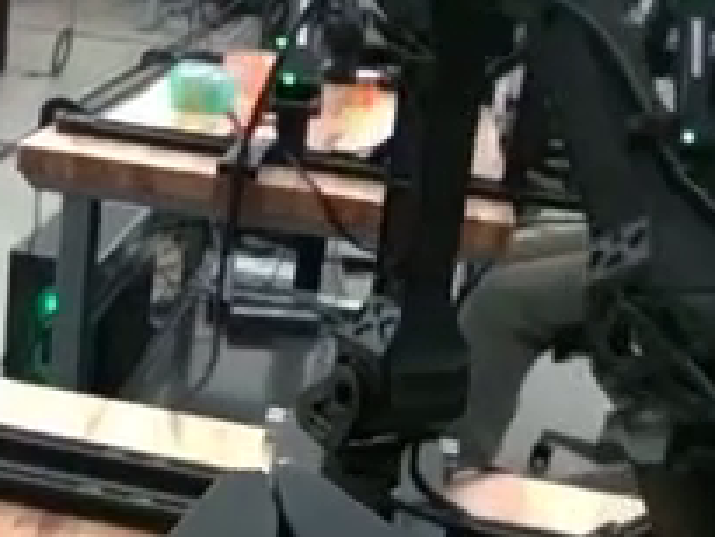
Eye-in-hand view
Of the two, the spot at pixel 95,190 and the spot at pixel 333,423, which one is farther back? Reply in plain English.
Answer: The spot at pixel 95,190 lies farther out.
What's the camera's distance to the spot at pixel 660,134, in mm? Reply in plain English.
Answer: About 613 mm from the camera.
If you measured from the camera, would the spot at pixel 559,500 or the spot at pixel 109,183 be closer? Reply in plain English.
Answer: The spot at pixel 559,500 is the nearer one.
In the actual world, the spot at pixel 312,123 is how far from the spot at pixel 559,500, in mm? Reply in plain English.
Answer: roughly 1321 mm
Please report the distance between the lens and the spot at pixel 312,123. Give it in mm. Reply in plain English.
Answer: The camera is 2064 mm from the spot at pixel 312,123.
How far apart are the spot at pixel 660,134 and the spot at pixel 95,190 in real space, point to point, in mm? Reply in plain English.
Answer: I get 1314 mm.
In three-dimensional space, how far apart are the spot at pixel 333,423 and the spot at pixel 109,183, in mm? Reply in plain English.
Answer: Looks like 1138 mm.
